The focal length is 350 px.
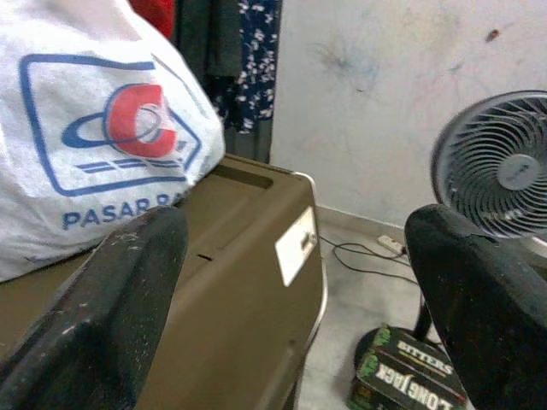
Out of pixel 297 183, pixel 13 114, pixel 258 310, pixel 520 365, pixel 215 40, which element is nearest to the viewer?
pixel 520 365

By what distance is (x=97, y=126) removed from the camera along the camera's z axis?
0.817ft

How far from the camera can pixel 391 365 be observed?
32.95 inches

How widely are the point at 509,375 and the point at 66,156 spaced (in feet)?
0.87

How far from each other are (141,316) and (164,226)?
2.3 centimetres

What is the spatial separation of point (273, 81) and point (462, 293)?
121.3cm

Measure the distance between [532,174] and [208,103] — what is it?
1.801 feet

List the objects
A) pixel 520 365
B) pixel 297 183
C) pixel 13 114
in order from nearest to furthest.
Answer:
pixel 520 365, pixel 13 114, pixel 297 183

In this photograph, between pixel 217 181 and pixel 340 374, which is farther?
pixel 340 374

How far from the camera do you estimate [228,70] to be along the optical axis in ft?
2.89

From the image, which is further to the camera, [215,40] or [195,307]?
[215,40]

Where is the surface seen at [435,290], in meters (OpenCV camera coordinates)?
(0.039, 0.021, 0.084)

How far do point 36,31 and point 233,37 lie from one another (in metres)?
0.70

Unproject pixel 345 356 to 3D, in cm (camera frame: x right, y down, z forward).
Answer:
(20.4, 43.7, 100.7)

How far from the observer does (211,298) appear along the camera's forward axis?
0.25m

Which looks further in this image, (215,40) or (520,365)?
(215,40)

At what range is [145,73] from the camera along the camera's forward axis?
257mm

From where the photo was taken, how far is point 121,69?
9.69 inches

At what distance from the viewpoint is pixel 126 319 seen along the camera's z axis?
63mm

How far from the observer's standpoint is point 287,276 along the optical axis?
35.4cm

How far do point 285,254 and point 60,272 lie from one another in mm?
193

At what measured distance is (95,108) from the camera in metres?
0.24

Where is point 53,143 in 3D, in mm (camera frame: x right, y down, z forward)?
(-150, -42, 234)
